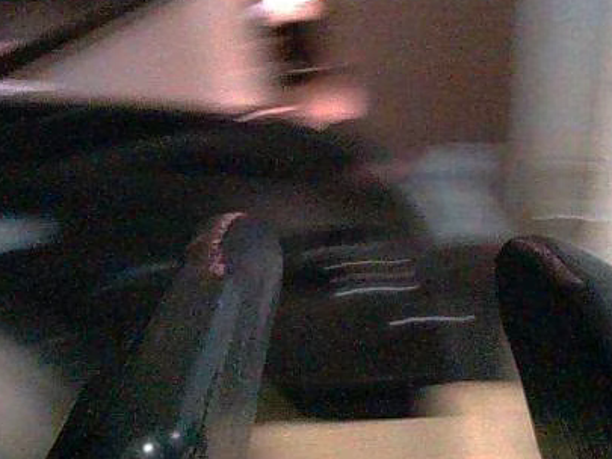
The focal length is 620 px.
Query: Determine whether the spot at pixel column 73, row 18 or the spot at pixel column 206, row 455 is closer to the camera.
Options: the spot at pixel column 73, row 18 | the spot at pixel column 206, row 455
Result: the spot at pixel column 206, row 455
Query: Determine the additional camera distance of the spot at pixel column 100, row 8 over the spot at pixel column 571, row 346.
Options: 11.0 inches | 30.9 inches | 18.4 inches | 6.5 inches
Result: 30.9 inches
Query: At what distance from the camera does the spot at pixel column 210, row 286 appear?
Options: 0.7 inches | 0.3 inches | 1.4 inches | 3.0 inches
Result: 3.0 inches
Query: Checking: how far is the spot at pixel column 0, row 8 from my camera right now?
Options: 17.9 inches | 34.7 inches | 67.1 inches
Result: 34.7 inches
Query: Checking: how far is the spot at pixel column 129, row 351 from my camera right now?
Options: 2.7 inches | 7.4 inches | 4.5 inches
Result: 2.7 inches
